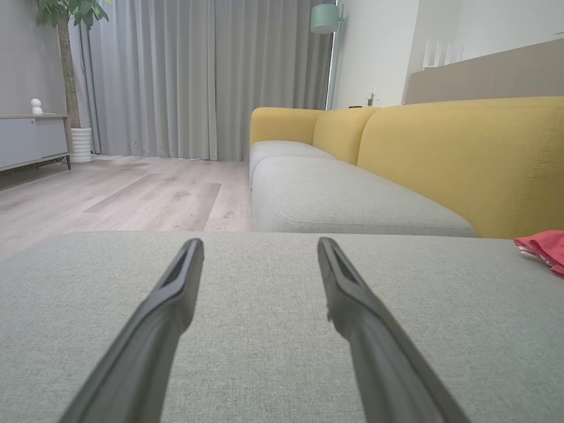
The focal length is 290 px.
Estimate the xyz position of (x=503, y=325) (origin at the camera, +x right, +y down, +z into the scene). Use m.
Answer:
(0.225, 0.116, 0.297)

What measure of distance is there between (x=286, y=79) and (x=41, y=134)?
2637mm

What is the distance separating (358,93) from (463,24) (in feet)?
3.210

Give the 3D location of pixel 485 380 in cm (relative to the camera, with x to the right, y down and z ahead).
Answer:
(16.6, 13.8, 23.4)

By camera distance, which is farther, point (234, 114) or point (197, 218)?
point (234, 114)

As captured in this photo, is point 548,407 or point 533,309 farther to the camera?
point 533,309

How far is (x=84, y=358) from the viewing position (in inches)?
8.29

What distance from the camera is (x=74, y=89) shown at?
8.953ft

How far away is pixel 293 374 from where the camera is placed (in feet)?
0.723

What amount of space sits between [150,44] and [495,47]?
3.312 meters

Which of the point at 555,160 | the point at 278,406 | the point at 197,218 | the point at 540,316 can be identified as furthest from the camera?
the point at 197,218

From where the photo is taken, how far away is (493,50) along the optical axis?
5.081 ft

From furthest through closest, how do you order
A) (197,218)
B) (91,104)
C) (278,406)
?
(91,104)
(197,218)
(278,406)

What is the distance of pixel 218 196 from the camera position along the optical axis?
2059mm

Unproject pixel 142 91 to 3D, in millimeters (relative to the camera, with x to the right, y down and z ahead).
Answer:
(-1678, -1451, 3359)

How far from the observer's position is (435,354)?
0.833 ft

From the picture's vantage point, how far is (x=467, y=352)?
259mm

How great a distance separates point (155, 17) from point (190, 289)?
406.6 centimetres

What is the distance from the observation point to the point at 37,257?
14.53 inches

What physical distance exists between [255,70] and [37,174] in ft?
8.400

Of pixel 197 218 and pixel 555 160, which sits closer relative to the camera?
pixel 555 160

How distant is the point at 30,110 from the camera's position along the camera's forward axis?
7.874ft

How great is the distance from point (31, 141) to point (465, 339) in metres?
2.781
